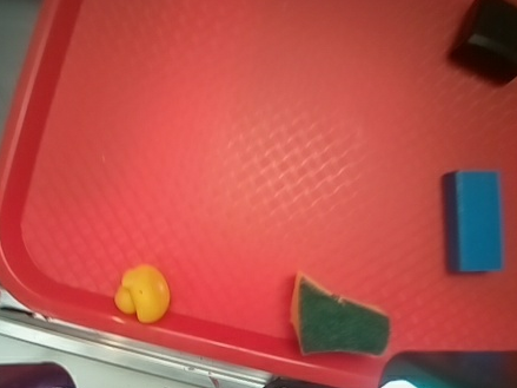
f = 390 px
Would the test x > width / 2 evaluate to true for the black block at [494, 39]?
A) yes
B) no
A
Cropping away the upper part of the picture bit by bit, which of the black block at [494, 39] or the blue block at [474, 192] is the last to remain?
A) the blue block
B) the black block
A
